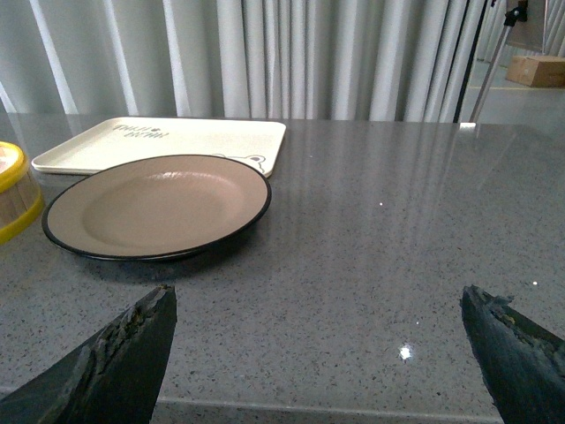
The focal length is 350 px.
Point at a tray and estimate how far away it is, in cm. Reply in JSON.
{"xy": [120, 140], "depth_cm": 65.9}
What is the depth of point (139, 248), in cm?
31.8
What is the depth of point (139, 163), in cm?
44.6
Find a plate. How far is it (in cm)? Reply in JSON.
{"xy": [165, 207], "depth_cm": 40.8}
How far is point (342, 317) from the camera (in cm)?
28.7
